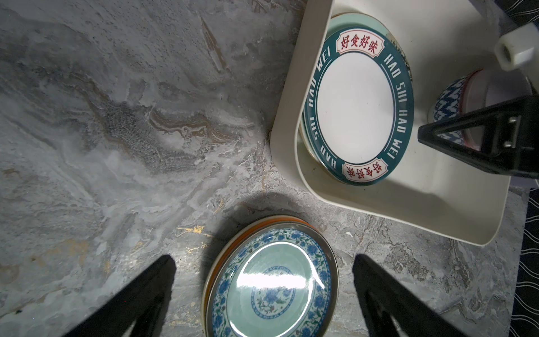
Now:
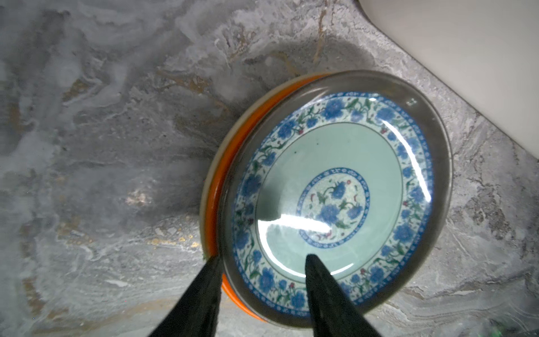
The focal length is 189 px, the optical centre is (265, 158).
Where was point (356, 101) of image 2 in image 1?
[280, 231]
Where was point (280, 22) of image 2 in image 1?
[240, 188]
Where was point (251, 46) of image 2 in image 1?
[226, 203]
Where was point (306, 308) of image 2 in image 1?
out of view
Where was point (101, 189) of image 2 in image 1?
hidden
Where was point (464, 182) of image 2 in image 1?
[377, 246]
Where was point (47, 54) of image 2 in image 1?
[125, 233]
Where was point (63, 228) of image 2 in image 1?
hidden
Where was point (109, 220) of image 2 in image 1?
hidden
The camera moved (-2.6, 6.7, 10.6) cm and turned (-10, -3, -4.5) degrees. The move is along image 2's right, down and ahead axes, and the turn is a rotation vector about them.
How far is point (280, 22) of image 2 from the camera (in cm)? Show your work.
Same point in image 1: (240, 188)
Lens distortion: small, but non-square pixels can throw off triangulation
Depth: about 11.1 cm
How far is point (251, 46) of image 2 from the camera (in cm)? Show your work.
Same point in image 1: (226, 203)
Lens distortion: small, but non-square pixels can throw off triangulation
Depth: about 10.9 cm
